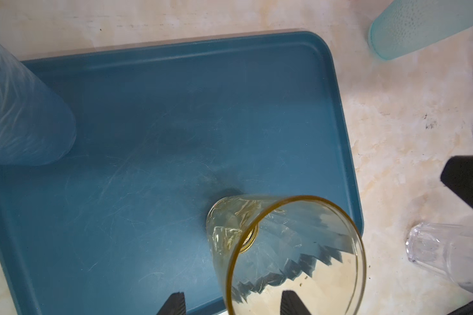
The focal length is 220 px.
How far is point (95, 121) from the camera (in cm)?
20.9
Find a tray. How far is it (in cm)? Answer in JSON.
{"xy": [213, 119], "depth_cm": 24.0}
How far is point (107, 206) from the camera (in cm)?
21.2
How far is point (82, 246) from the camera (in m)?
0.206
